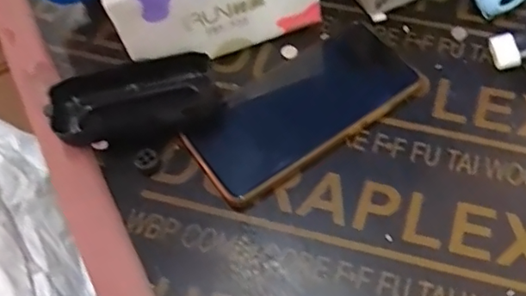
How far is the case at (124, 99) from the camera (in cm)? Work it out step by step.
Edge pixels: (49, 123), (219, 89)
Actual span ≈ 11.9 cm
Span in pixels = √((219 - 49)² + (123 - 89)²) = 173 px
Focal length ≈ 550 px
Depth = focal length × actual span / span in pixels = 550 × 11.9 / 173 = 37.8 cm
